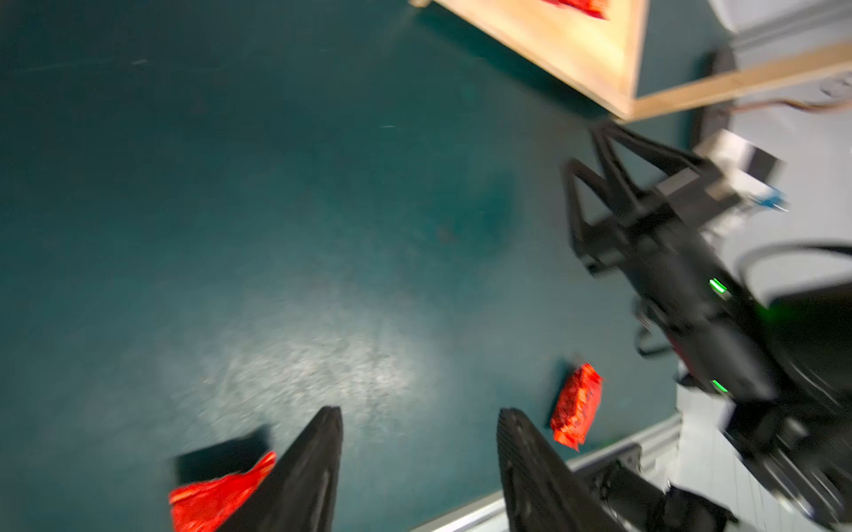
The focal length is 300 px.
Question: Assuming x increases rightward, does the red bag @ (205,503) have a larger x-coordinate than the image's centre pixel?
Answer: No.

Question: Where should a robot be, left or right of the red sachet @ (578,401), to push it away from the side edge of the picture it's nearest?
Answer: Right.

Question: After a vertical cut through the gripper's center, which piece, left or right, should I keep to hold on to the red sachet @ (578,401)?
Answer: Right.

